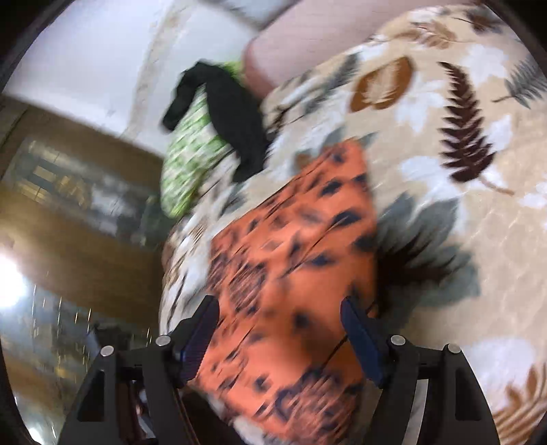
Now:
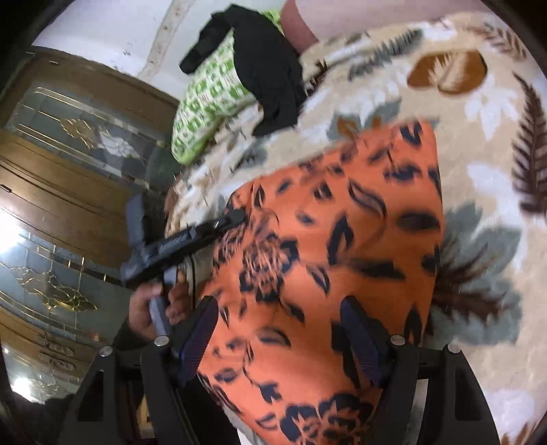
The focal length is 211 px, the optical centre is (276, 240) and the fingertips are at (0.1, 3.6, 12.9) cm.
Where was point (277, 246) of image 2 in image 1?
[254, 270]
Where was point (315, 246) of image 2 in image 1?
[280, 261]
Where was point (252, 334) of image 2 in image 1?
[242, 342]
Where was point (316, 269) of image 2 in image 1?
[282, 278]
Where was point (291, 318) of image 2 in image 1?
[270, 321]
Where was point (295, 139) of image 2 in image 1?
[265, 180]
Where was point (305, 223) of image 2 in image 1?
[271, 246]
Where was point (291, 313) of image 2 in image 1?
[269, 317]
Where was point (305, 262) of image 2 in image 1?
[275, 275]
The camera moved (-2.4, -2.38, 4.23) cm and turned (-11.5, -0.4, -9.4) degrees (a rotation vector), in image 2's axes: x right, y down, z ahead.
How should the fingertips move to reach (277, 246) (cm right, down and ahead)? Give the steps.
Match in image 1: (254, 270)
Lens distortion: small
Corrected for the turn = (254, 270) rotated by (11.5, 0.4, 9.4) degrees = (255, 224)
Parallax in x = 255 - 277 = -22 px
Pixels from centre = 255 - 276 = -21 px
Depth = (focal length * move right - pixels from centre * move ahead) / parallax = (211 * (-2.4) - (-21) * 4.23) / (-22) = (-506.4 - (-88.83)) / (-22) = -417.57 / (-22) = 19.0 cm
Right of the camera = (x - centre x) * depth / focal length = (277 - 276) * 19.0 / 211 = 0.1 cm
Down from the camera = (y - centre y) * depth / focal length = (246 - 240) * 19.0 / 211 = 0.5 cm
Offset = (right, down, depth) - fingertips = (0.1, 0.5, 19.0) - (0.1, 3.6, 12.9) = (0.0, -3.1, 6.1) cm
Would the fingertips close on that exact spot? no
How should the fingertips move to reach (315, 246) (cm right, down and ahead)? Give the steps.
Match in image 1: (280, 261)
Lens distortion: small
Corrected for the turn = (280, 261) rotated by (11.5, 0.4, 9.4) degrees = (281, 219)
Parallax in x = 281 - 315 = -34 px
Pixels from centre = 281 - 276 = 5 px
Depth = (focal length * move right - pixels from centre * move ahead) / parallax = (211 * (-2.4) - 5 * 4.23) / (-34) = (-506.4 - 21.15) / (-34) = -527.55 / (-34) = 15.5 cm
Right of the camera = (x - centre x) * depth / focal length = (315 - 276) * 15.5 / 211 = 2.9 cm
Down from the camera = (y - centre y) * depth / focal length = (246 - 240) * 15.5 / 211 = 0.4 cm
Offset = (right, down, depth) - fingertips = (2.9, 0.4, 15.5) - (0.1, 3.6, 12.9) = (2.8, -3.2, 2.6) cm
Would the fingertips close on that exact spot? no
